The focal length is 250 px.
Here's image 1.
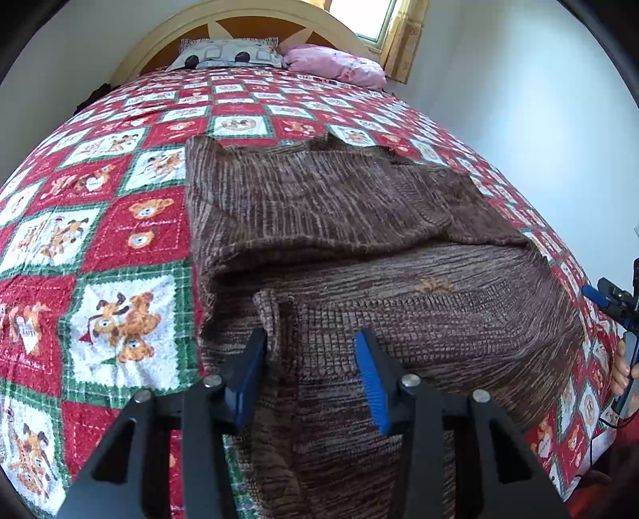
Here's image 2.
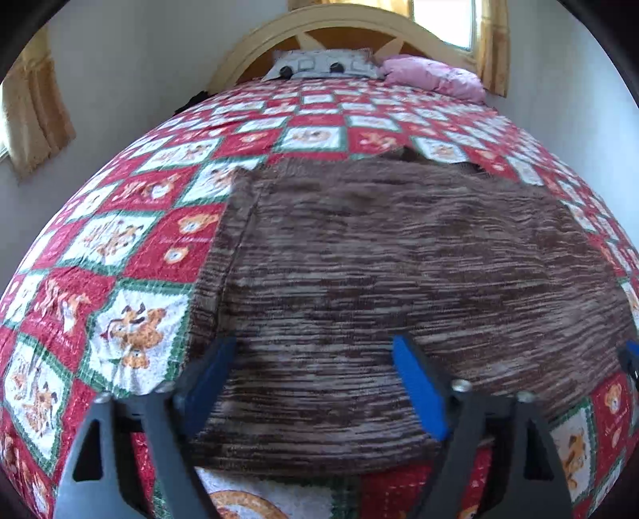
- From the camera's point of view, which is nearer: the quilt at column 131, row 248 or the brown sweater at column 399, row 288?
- the brown sweater
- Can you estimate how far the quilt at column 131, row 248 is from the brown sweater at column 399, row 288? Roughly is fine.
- 220 mm
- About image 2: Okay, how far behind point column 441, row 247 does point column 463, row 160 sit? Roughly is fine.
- 119 mm
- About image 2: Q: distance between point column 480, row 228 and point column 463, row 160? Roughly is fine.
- 182 mm
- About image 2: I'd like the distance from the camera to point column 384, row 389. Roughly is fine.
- 98 mm
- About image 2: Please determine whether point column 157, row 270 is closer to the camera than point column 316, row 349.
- no
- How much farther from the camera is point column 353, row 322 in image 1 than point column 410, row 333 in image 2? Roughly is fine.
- 23 mm
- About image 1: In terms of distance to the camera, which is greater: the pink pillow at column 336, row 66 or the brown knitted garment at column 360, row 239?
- the pink pillow
